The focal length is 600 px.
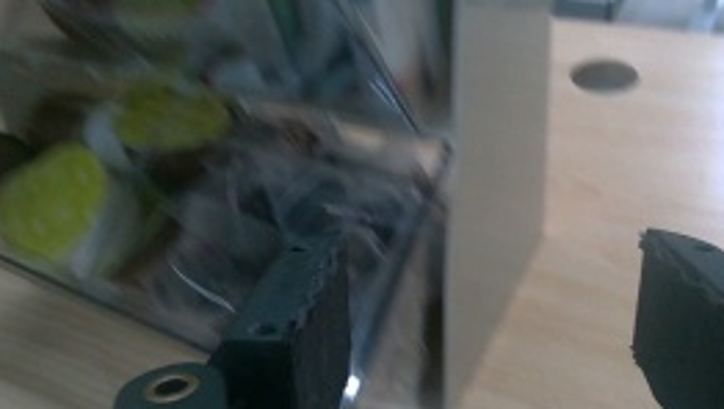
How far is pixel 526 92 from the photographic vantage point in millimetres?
244

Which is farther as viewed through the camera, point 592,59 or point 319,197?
point 592,59

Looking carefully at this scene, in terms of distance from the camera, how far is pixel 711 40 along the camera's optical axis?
0.449m

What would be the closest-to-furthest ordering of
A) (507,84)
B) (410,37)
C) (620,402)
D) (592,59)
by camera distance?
(410,37) < (507,84) < (620,402) < (592,59)

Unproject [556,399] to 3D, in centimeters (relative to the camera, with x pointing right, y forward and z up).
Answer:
(8.6, 25.2, -8.6)

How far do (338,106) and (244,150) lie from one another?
0.088 m

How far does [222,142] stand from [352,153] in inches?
2.65

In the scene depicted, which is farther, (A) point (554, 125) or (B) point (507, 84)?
(A) point (554, 125)

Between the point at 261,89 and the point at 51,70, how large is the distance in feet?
0.534

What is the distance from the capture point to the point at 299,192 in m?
0.262

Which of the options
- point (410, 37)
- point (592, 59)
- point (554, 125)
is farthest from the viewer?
point (592, 59)

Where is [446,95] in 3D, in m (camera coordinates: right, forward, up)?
(0.027, 0.190, 0.034)

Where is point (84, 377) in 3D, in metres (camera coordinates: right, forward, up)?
(-0.138, 0.318, -0.087)

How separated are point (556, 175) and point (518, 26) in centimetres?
16.9

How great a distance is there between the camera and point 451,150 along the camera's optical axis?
0.196 m

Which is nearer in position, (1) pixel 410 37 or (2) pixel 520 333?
(1) pixel 410 37

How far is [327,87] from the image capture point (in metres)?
0.200

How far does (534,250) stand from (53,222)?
22.7 cm

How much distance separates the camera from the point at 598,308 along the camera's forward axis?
0.930 ft

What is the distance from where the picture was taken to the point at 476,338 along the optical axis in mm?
262

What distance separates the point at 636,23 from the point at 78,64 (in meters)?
1.839

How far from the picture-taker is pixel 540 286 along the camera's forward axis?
0.301 m

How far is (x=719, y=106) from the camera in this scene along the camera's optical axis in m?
0.385
